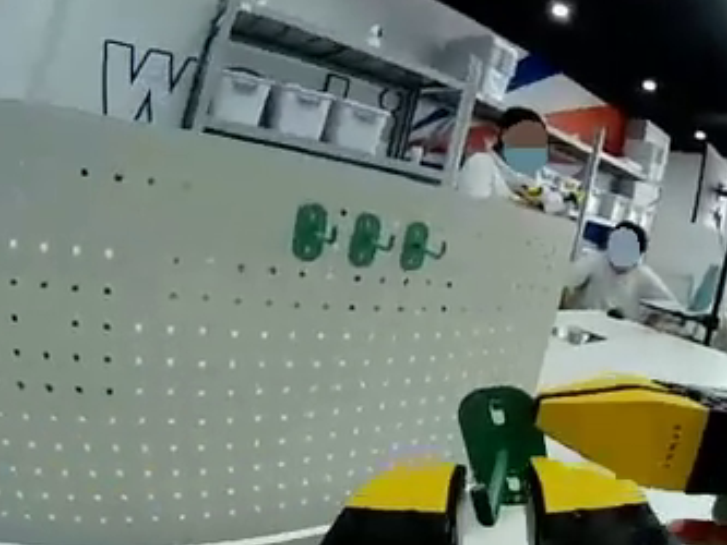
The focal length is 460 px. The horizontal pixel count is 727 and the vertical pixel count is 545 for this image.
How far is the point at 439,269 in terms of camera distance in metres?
0.439

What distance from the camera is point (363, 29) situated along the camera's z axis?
2.799 metres

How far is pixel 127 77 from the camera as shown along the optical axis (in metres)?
2.190

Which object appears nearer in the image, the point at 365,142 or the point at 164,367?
the point at 164,367

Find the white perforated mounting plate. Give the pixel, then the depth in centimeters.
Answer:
(215, 345), 34.8 centimeters

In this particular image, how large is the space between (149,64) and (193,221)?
2475mm

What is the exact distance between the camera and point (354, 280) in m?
0.395

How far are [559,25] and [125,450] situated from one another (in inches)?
162.51

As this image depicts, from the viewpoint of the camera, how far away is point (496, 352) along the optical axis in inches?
20.18

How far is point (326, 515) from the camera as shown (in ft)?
1.465

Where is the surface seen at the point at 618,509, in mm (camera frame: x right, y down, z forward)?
(44, 46, 69)

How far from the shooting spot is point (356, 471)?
45.1 centimetres

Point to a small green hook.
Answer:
(490,441)

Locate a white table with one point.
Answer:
[651,358]

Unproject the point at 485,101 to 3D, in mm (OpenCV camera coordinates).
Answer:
(758, -1116, 2780)

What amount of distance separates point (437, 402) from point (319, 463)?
145 millimetres

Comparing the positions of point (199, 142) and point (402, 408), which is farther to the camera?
point (402, 408)

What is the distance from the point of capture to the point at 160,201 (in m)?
0.301

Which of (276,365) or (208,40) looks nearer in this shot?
(276,365)

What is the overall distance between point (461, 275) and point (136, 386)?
0.320 meters
